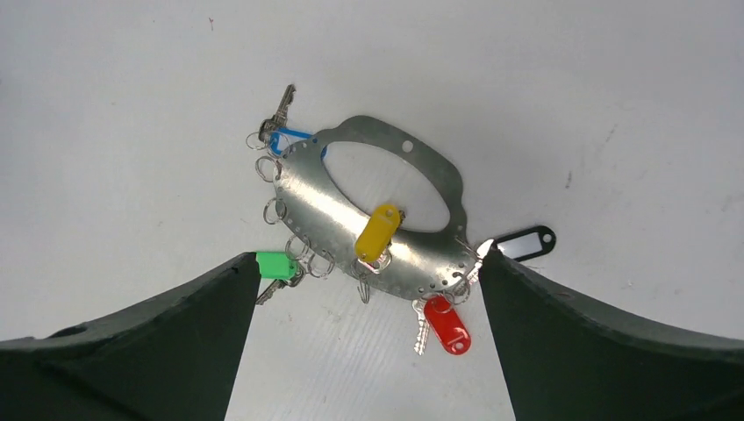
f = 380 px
### So how far away from us is the green key near [277, 267] in this picture (centimeters)? Just the number.
32.0

### How far is the yellow key near [383, 224] from my fingertips (centimeters)? Just the number.
14.9

### Is the red key near [440, 313] leftward or rightward of the gripper?
right

### After a 2 centimeters push forward along its pointing axis, is the end effector still shy of the red key near [440, 313]? Yes or no?
yes

### Is the green key near [277, 267] to the gripper's left or to its right?
left

